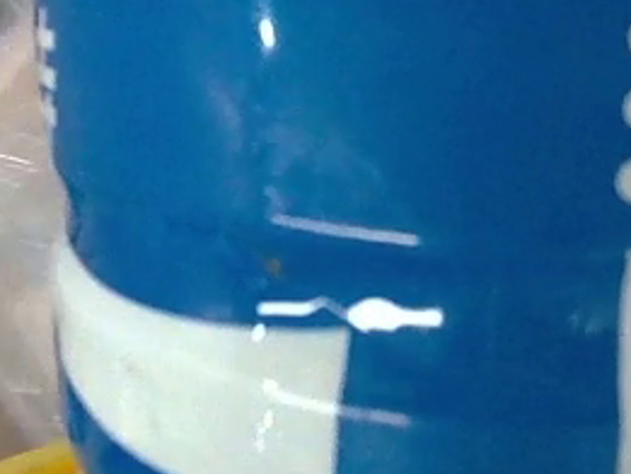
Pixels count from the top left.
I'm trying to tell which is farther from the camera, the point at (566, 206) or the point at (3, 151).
the point at (3, 151)
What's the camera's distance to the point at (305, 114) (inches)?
2.1 inches
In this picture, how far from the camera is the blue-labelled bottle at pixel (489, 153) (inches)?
2.0 inches
